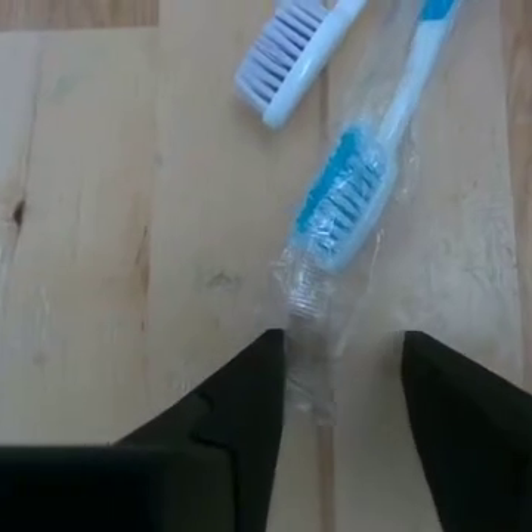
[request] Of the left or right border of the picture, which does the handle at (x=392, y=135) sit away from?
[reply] left
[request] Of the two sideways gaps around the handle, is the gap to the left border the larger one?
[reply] yes
